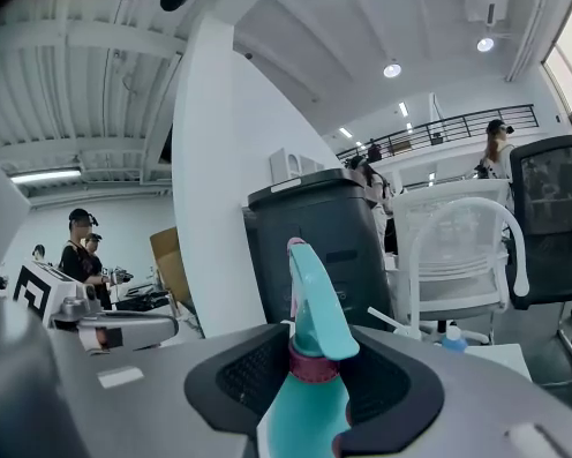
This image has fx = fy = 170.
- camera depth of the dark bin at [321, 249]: 65.2 cm
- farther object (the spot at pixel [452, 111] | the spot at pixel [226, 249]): the spot at pixel [452, 111]
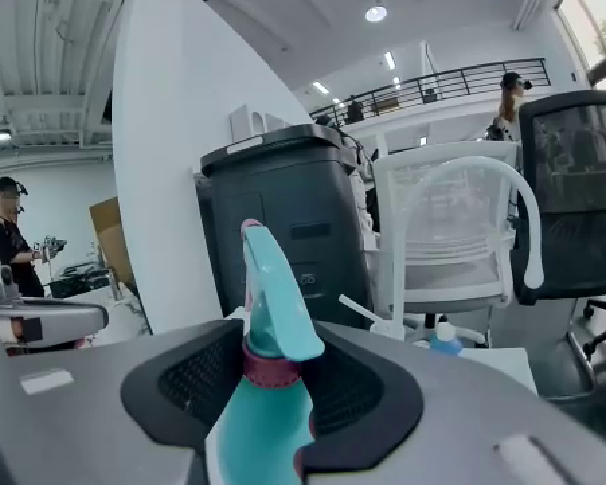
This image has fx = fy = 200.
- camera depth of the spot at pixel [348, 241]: 65.5 cm
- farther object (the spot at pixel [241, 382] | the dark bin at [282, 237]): the dark bin at [282, 237]
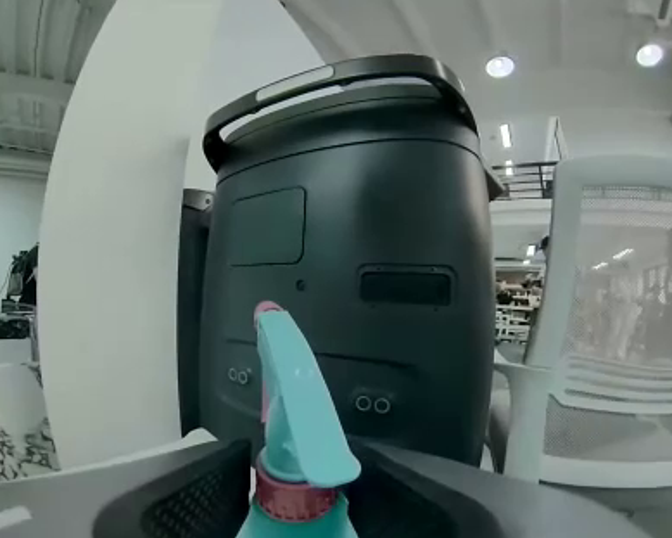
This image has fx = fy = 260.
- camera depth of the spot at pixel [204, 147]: 47.0 cm
